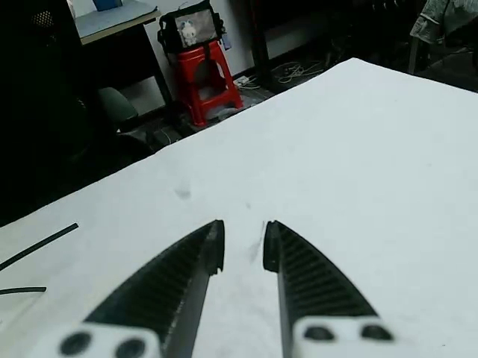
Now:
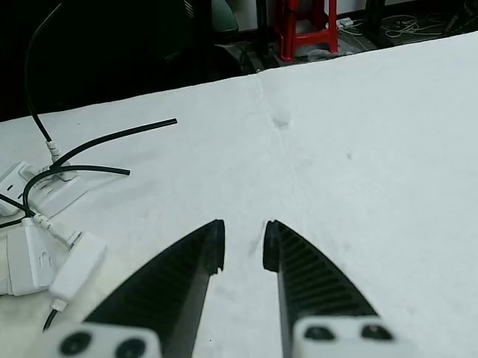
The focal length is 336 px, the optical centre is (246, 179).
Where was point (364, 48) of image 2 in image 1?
[265, 97]
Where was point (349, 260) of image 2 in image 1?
[266, 303]
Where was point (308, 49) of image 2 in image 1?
[216, 111]
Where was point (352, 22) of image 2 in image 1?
[248, 78]
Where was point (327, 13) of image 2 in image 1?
[223, 77]
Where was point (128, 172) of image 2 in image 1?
[43, 289]
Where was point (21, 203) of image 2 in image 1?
out of view
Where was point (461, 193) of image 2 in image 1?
[344, 210]
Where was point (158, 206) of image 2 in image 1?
[77, 314]
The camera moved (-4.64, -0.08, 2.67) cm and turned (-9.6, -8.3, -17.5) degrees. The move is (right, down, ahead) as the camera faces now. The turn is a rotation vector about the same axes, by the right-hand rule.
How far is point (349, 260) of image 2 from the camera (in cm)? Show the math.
In image 1: (266, 303)
Lens distortion: small
Corrected for the turn = (266, 303) rotated by (9.6, 8.3, 17.5) degrees = (284, 251)
Parallax in x = 284 - 349 = -65 px
Pixels from centre = 284 - 246 = 38 px
Depth = (focal length · move right - pixels from centre · move ahead) / parallax = (336 · (-4.64) - 38 · 2.67) / (-65) = (-1559.04 - 101.46) / (-65) = -1660.5 / (-65) = 25.5 cm
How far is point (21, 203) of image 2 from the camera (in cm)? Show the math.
In image 1: out of view, so can't triangulate
Estimated depth ≈ 31.6 cm
